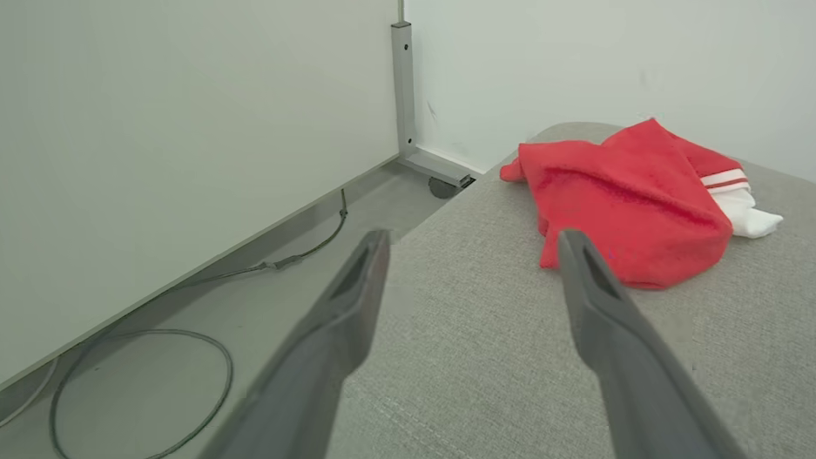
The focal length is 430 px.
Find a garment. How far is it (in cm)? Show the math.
Location: (626, 201)
Opposite edges: (627, 127), (658, 289)
Span in the image = √((658 − 627)² + (289 − 127)²) = 165 px
True span ≈ 12.6 cm
Depth = focal length × true span ÷ span in the image = 430 × 12.6 ÷ 165 = 32.8 cm
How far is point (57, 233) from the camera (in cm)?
49.6
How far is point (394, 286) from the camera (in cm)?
33.3
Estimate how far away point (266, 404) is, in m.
0.06
